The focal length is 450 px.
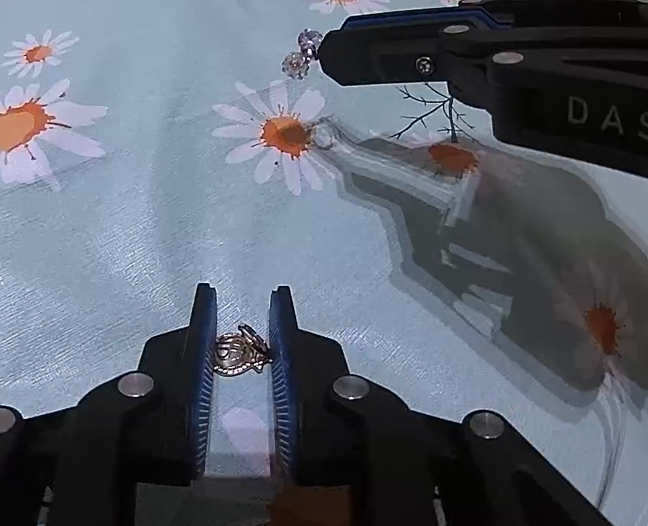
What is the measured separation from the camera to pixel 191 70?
161mm

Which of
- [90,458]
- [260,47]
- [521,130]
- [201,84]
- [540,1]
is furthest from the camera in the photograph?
[260,47]

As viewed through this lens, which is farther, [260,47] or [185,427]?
[260,47]

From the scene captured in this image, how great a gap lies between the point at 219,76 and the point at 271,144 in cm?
4.0

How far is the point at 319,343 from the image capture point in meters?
0.099

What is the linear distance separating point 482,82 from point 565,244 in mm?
106

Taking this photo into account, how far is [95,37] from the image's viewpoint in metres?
0.155

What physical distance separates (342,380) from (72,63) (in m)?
0.154

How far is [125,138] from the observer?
133 mm

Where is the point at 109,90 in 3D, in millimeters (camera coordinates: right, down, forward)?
(-77, -62, 141)

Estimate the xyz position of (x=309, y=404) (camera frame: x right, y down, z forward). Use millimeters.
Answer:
(-2, 27, 82)

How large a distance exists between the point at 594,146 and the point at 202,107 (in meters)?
0.130

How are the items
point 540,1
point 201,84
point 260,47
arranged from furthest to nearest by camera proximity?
1. point 260,47
2. point 201,84
3. point 540,1

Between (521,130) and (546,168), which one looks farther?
(546,168)

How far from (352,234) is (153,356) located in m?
0.078

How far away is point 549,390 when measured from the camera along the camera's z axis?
130 millimetres

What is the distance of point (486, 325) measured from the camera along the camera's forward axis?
0.452 ft

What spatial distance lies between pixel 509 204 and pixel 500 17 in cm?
7.8

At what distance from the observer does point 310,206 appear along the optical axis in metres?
0.146

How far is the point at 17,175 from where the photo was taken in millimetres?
111

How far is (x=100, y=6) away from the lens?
169 millimetres

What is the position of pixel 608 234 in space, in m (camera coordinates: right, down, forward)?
(0.138, -0.007, 0.185)

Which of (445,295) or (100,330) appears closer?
(100,330)
